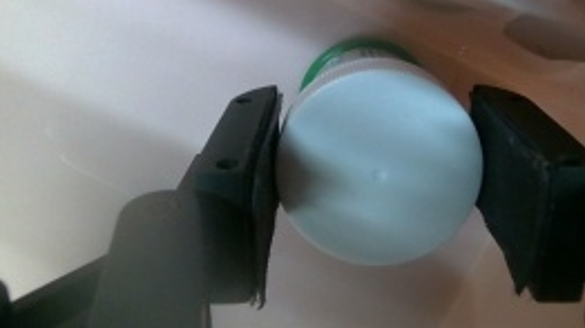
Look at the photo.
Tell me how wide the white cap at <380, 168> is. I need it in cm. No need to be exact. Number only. 4
